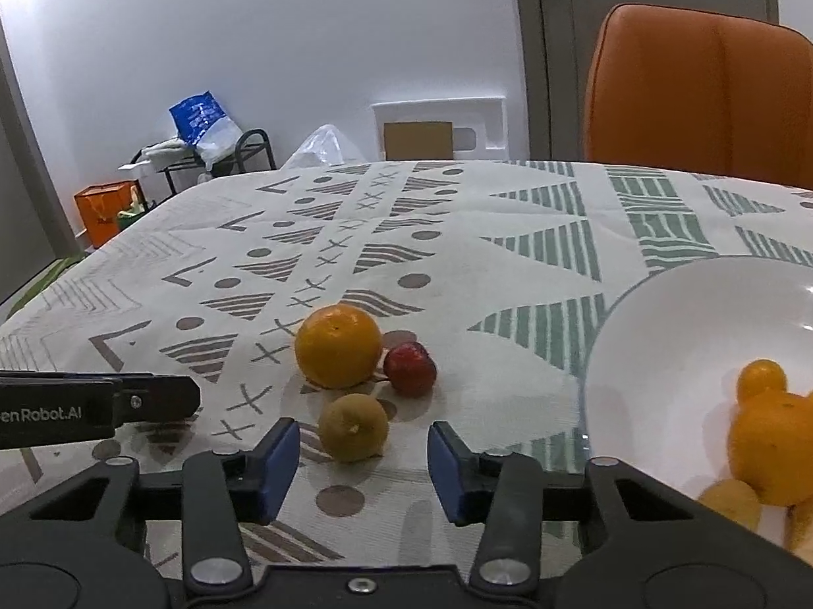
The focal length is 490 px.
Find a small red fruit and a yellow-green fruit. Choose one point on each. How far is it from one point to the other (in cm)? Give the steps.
Small red fruit: pixel (408, 363), depth ≈ 21.0 cm
Yellow-green fruit: pixel (353, 423), depth ≈ 18.6 cm
Difference in the image plane ≈ 3.1 cm
Depth difference = 21.0 - 18.6 = 2.4 cm
Distance = √(difference in the image plane² + depth difference²) = √(3.1² + 2.4²) = 3.9 cm
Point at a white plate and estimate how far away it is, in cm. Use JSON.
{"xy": [671, 348], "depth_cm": 18.1}
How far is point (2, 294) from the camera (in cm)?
215.3
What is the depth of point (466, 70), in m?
1.48
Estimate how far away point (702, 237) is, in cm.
27.3
